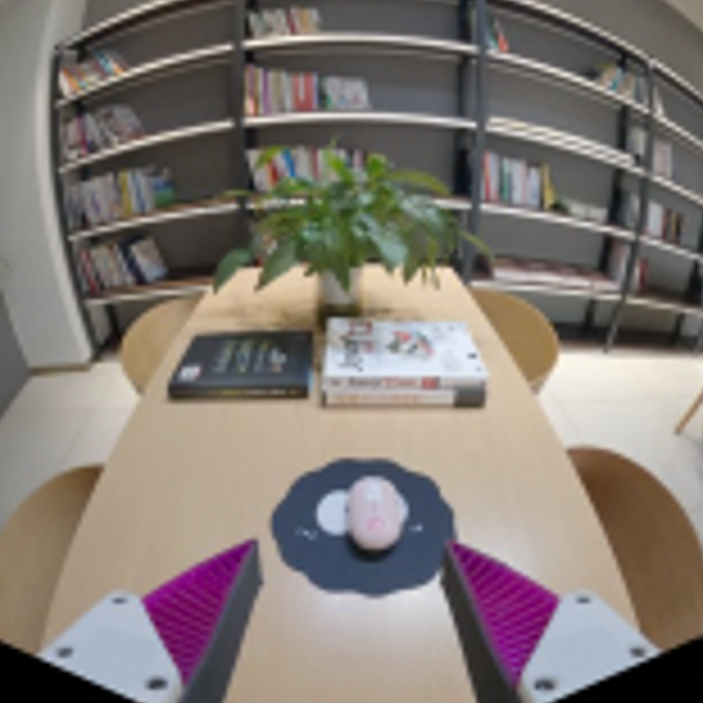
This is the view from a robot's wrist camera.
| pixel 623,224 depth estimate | 196.1 centimeters |
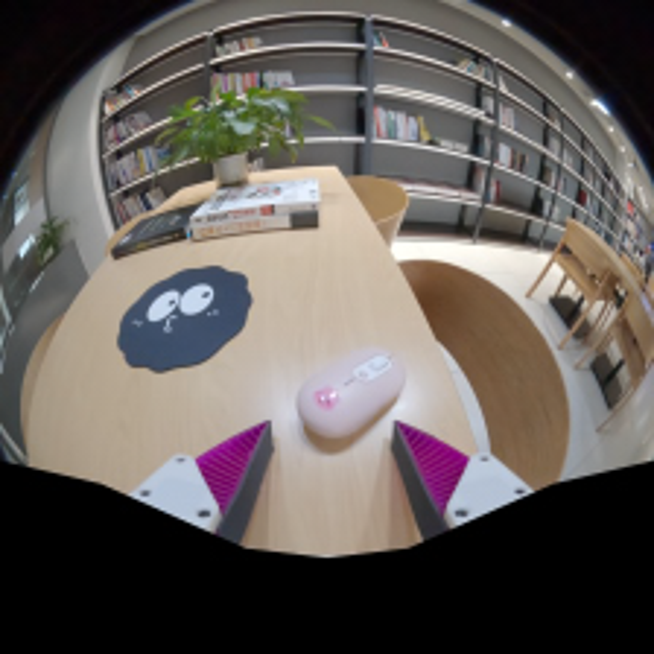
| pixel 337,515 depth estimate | 15.4 centimeters |
